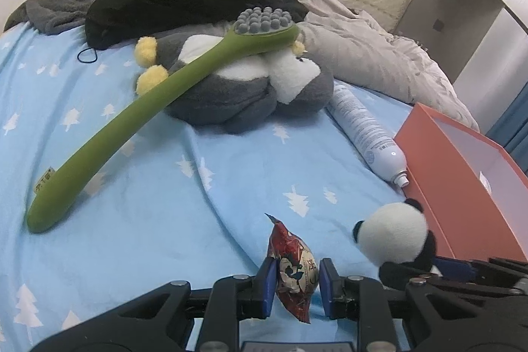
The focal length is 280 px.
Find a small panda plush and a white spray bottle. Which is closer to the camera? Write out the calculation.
Small panda plush: at (394, 236), depth: about 21.2 cm
White spray bottle: at (371, 139), depth: about 44.5 cm
Comparison: 21.2 < 44.5
Closer to the camera: small panda plush
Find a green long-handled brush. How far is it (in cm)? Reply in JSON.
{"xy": [258, 30], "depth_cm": 33.9}
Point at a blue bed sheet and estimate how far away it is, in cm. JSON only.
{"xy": [178, 204], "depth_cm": 27.2}
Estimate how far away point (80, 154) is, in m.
0.208
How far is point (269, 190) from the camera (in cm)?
33.4
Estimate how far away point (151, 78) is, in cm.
28.0
